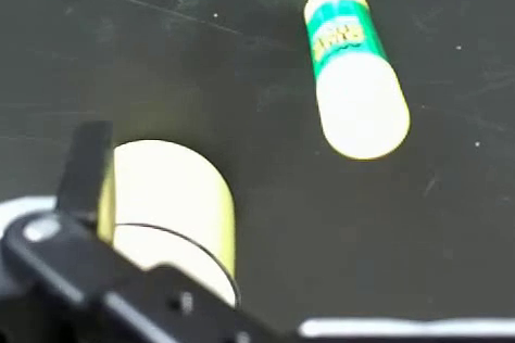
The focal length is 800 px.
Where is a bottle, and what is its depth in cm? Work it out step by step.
Position in the image: (363, 112)
Edges: (315, 83), (386, 59)
Size in pixels = sqrt((386 - 315)^2 + (83 - 59)^2) = 75 px
Real size: about 2.9 cm
Depth = focal length * real size / size in pixels = 800 * 2.9 / 75 = 30.9 cm
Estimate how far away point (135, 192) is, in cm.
37.1
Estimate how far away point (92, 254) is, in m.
0.109
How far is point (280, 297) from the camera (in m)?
0.464
